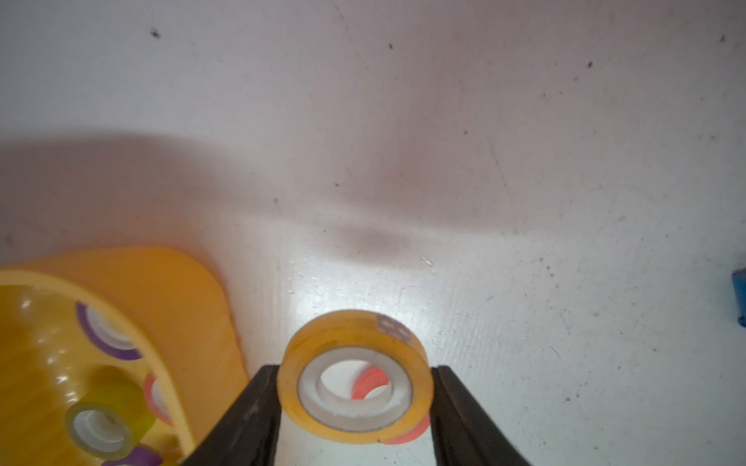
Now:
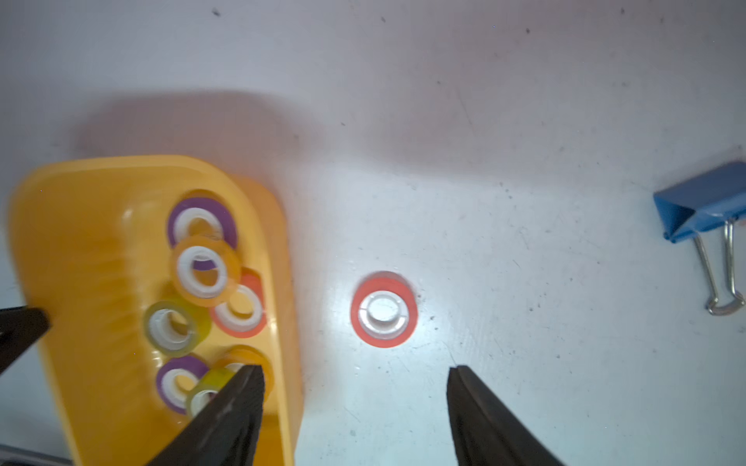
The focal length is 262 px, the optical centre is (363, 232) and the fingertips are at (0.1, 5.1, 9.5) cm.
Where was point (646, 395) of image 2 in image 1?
out of view
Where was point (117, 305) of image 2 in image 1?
[32, 406]
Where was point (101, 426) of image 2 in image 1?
out of view
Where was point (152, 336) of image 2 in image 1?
[79, 438]
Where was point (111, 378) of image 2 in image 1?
out of view
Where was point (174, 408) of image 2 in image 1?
out of view
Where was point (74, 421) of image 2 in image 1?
out of view
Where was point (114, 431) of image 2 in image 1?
out of view
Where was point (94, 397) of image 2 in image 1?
out of view
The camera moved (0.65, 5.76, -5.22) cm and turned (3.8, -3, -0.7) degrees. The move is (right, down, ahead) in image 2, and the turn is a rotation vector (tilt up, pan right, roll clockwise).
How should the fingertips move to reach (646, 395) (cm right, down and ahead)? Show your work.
Match in image 1: out of view, so can't triangulate
Depth ≈ 21.2 cm
Right of the camera ≈ 23.0 cm
Down from the camera ≈ 12.3 cm
From the fingertips = (right, down, depth) − fingertips = (23.0, 12.3, 21.2) − (0.1, 5.1, 9.5) = (22.9, 7.2, 11.7) cm
Would closing now pinch that exact spot? no
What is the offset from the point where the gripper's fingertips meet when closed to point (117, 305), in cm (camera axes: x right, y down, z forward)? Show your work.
Match in image 1: (32, 406)
Lens distortion: small
Without the rotation = (32, 406) rotated by (-3.8, 3, 0.7) degrees = (50, 416)
Shift in y = 416 − 305 = 111 px
Pixels from centre = 416 − 232 = 184 px
Depth = (focal length × move down − pixels from centre × move ahead) ÷ shift = (262 × 5.76 − 184 × (-5.22)) ÷ 111 = (1509.12 − (-960.48)) ÷ 111 = 2469.6 ÷ 111 = 22.2 cm
Right of the camera ≈ -21.0 cm
Down from the camera ≈ 5.8 cm
From the fingertips = (right, down, depth) − fingertips = (-21.0, 5.8, 22.2) − (0.1, 5.1, 9.5) = (-21.1, 0.7, 12.7) cm
Would closing now pinch that exact spot? no
